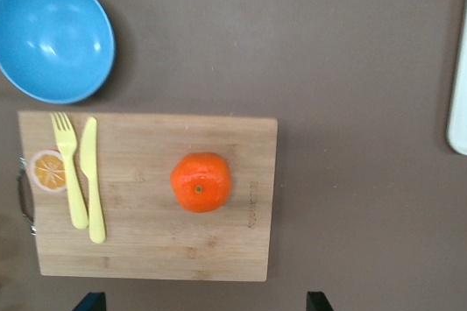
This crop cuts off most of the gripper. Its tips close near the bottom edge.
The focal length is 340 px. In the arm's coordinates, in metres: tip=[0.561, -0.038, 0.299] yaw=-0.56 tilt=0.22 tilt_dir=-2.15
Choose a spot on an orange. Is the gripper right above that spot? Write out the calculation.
Orange: pixel (201, 180)
Spot straight below the gripper: (221, 153)
Gap right in the picture ≈ -0.022 m
Gap up in the picture ≈ -0.020 m
Picture right, in the arm's axes = (cos(yaw), sin(yaw)) = (cos(-0.56), sin(-0.56)) = (0.847, -0.531)
Picture up, in the arm's axes = (-sin(yaw), cos(yaw)) = (0.531, 0.847)
Move = gap right × picture right + gap up × picture up = -0.022 × (0.847, -0.531) + (-0.020) × (0.531, 0.847) = (-0.029, -0.005) m
Target = tip + move = (0.561, -0.038) + (-0.029, -0.005) = (0.532, -0.043) m
Distance to move = √((-0.029)² + (-0.005)²) = 0.029 m
Lined up (within 0.02 m)? 0.029 ≥ 0.02, so no
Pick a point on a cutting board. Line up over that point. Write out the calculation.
Cutting board: pixel (162, 241)
Spot straight below the gripper: (221, 153)
Gap right in the picture ≈ -0.085 m
Gap up in the picture ≈ -0.128 m
Picture right, in the arm's axes = (cos(yaw), sin(yaw)) = (cos(-0.56), sin(-0.56)) = (0.847, -0.531)
Picture up, in the arm's axes = (-sin(yaw), cos(yaw)) = (0.531, 0.847)
Move = gap right × picture right + gap up × picture up = -0.085 × (0.847, -0.531) + (-0.128) × (0.531, 0.847) = (-0.140, -0.063) m
Target = tip + move = (0.561, -0.038) + (-0.140, -0.063) = (0.421, -0.101) m
Distance to move = √((-0.140)² + (-0.063)²) = 0.154 m
Lined up to begin with (within 0.02 m)? 0.154 ≥ 0.02, so no
